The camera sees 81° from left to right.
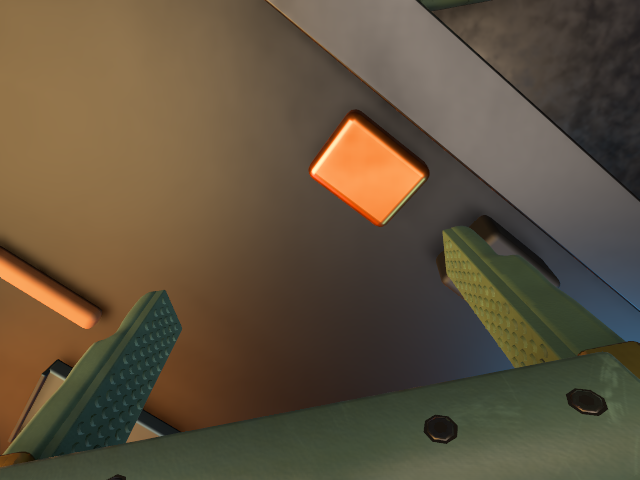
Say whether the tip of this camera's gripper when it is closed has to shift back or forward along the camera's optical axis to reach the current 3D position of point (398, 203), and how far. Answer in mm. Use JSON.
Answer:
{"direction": "forward", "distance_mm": 152}

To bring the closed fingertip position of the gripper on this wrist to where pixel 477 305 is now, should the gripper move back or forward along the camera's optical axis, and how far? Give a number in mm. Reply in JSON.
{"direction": "back", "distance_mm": 30}

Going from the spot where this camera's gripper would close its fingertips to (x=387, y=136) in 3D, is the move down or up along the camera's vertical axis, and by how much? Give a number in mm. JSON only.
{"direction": "up", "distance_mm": 96}

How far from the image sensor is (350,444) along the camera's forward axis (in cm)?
5.5

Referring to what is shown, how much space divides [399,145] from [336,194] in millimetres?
62

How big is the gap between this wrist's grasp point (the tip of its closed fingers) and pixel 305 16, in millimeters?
199

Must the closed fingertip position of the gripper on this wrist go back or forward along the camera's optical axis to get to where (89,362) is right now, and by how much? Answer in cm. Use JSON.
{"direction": "back", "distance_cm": 3.9}

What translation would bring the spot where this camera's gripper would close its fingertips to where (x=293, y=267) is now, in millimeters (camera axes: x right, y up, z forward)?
(-21, -11, 227)

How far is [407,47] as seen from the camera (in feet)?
0.840

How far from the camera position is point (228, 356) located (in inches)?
17.47

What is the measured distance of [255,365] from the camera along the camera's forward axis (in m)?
0.444

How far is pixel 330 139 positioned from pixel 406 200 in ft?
0.255

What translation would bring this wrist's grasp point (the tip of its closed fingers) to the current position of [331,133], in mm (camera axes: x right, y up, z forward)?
(15, 106, 165)

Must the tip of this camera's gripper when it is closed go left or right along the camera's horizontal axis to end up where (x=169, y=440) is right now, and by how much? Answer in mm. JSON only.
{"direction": "left", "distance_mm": 20}

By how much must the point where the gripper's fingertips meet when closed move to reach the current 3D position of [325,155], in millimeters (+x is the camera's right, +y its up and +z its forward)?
(10, 83, 144)

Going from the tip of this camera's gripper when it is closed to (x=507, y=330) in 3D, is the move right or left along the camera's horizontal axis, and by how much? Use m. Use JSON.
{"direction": "right", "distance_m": 0.056}

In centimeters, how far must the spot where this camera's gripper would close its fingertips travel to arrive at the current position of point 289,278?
23.6

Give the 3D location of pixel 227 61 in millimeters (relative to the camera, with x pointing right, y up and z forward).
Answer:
(-75, 144, 304)

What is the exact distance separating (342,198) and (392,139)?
60mm

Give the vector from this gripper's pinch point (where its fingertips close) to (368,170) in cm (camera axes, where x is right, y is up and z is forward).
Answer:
(4.3, 7.1, 14.4)
